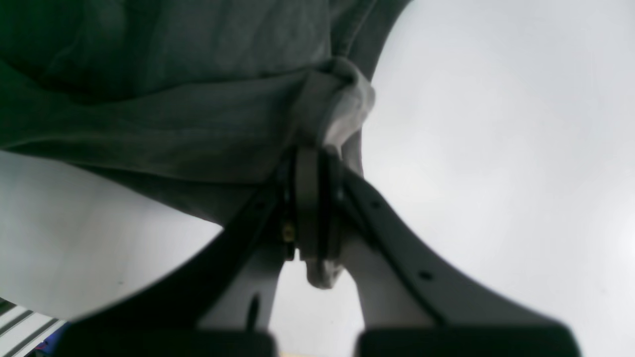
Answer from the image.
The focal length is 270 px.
Taking depth into account, point (584,200) and the T-shirt near (174,99) are 28.5 cm apart.
The direct distance between point (487,241) and point (309,196) works out to 17.0 cm.
Comparing the T-shirt near (174,99) with point (309,196), the object at greater depth is the T-shirt near (174,99).
Along the camera's viewing axis, point (584,200) is 19.6 cm out.
From the viewpoint of this photo, point (197,154) is 15.1 cm away.
From where the picture was taken, point (487,241) is about 19.8 cm away.
Of point (339,36) and point (299,319), the one sitting further away is point (299,319).
The camera's distance to point (120,22) comes out to 15.1 cm.
